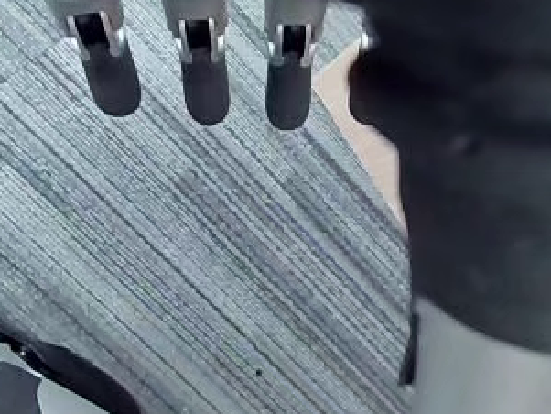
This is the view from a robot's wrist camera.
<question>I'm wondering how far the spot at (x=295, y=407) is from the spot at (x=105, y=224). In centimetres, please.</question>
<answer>23.7</answer>
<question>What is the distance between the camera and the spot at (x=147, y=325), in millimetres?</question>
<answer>468</answer>
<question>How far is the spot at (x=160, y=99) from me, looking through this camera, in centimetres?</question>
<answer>51.0</answer>
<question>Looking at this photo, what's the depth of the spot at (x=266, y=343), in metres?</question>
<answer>0.505</answer>
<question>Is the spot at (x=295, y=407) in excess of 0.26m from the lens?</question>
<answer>Yes</answer>
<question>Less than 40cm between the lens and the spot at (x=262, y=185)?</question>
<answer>No</answer>
